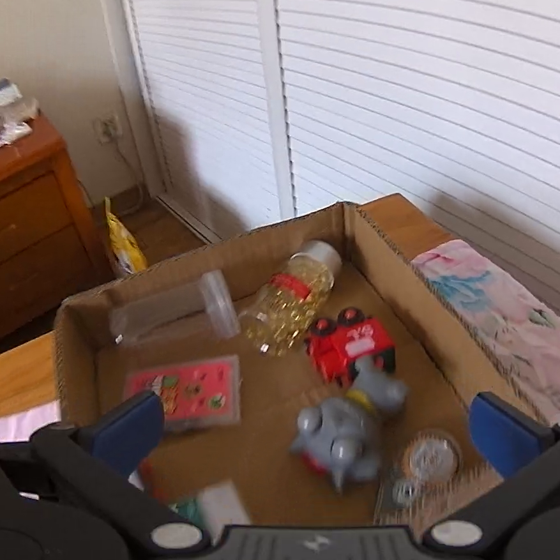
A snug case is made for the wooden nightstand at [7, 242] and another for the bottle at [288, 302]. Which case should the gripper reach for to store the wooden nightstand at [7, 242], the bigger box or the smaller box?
the bigger box
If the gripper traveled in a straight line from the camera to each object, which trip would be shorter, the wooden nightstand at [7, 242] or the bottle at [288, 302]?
the bottle
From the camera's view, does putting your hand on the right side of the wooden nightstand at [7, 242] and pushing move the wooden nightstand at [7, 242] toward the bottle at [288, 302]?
no
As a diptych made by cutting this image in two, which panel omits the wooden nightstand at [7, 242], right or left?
right
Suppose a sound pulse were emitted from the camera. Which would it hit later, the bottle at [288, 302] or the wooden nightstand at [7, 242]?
the wooden nightstand
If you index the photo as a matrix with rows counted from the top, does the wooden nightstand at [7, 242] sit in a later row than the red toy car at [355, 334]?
no
